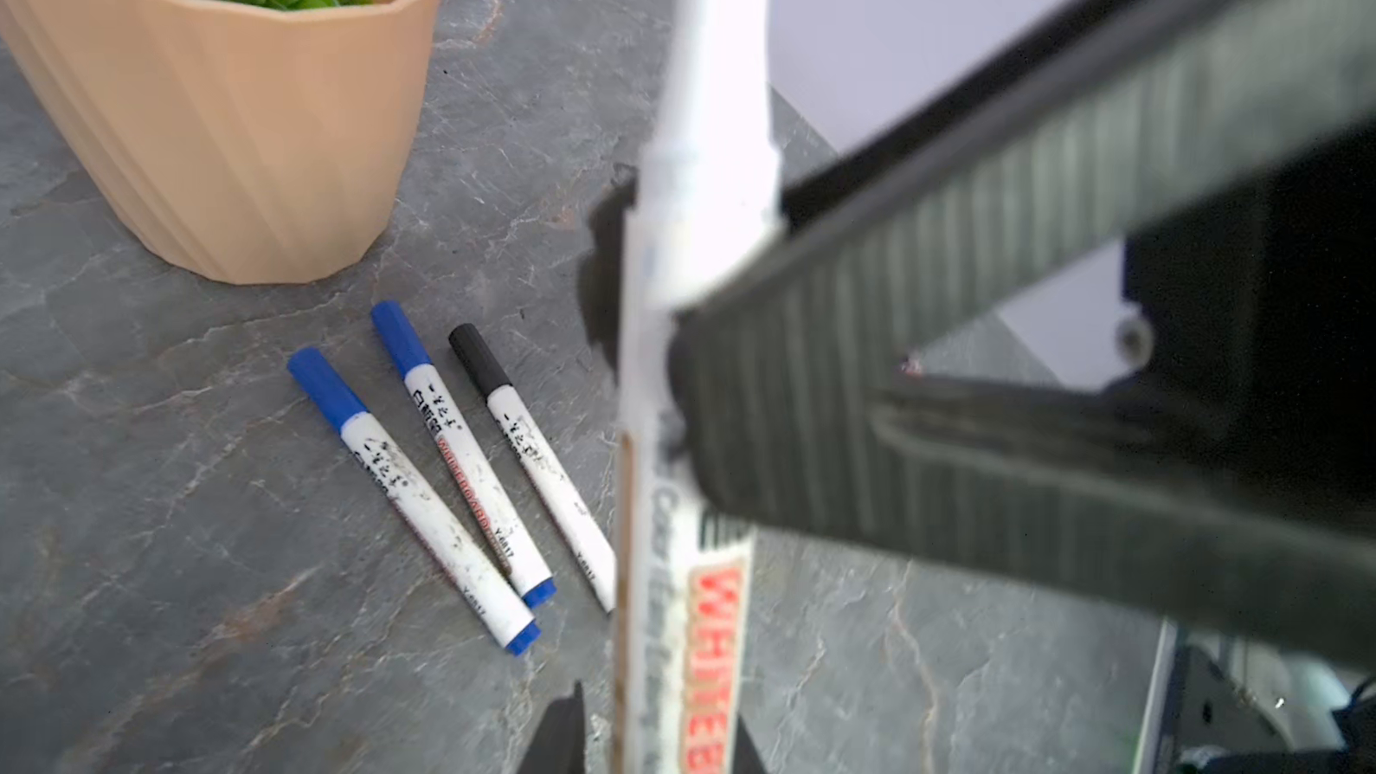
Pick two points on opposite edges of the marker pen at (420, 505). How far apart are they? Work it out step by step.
Real size ≈ 13.7 cm
Opposite edges: (300, 350), (528, 645)
Size in pixels = √((528 - 300)² + (645 - 350)²) = 373 px
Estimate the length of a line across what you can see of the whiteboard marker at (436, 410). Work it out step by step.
Real size ≈ 13.6 cm
Opposite edges: (377, 305), (544, 600)
Size in pixels = √((544 - 377)² + (600 - 305)²) = 339 px
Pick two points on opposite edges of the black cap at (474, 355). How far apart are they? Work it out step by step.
Real size ≈ 3.3 cm
Opposite edges: (456, 327), (496, 389)
Size in pixels = √((496 - 456)² + (389 - 327)²) = 74 px
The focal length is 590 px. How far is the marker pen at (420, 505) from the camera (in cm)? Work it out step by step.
Depth = focal length · real size / size in pixels = 590 · 13.7 / 373 = 21.7 cm
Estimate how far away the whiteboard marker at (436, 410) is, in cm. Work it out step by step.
Depth = focal length · real size / size in pixels = 590 · 13.6 / 339 = 23.7 cm
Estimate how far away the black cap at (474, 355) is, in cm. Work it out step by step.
Depth = focal length · real size / size in pixels = 590 · 3.3 / 74 = 26.3 cm
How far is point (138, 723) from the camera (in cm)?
16.7
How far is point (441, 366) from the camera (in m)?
0.261
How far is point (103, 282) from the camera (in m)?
0.224
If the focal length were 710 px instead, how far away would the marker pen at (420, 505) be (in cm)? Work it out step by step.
Depth = focal length · real size / size in pixels = 710 · 13.7 / 373 = 26.1 cm
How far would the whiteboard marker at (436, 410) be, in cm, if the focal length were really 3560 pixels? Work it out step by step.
Depth = focal length · real size / size in pixels = 3560 · 13.6 / 339 = 142.8 cm
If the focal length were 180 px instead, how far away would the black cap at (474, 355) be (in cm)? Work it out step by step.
Depth = focal length · real size / size in pixels = 180 · 3.3 / 74 = 8.0 cm
